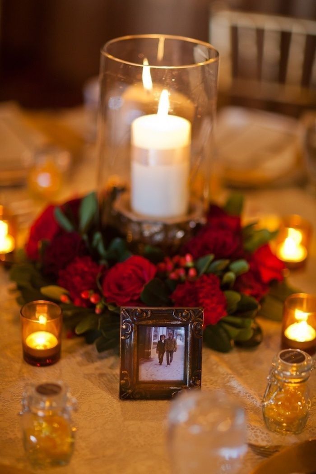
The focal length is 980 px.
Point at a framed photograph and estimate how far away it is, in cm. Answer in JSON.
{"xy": [160, 351], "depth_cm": 112.2}
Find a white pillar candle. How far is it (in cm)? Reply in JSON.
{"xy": [160, 162], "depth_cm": 127.2}
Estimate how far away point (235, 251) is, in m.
1.270
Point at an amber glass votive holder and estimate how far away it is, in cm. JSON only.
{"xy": [41, 332], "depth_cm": 119.3}
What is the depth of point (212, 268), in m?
1.246
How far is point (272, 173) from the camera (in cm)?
169.8
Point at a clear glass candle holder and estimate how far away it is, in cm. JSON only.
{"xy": [156, 134], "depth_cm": 125.7}
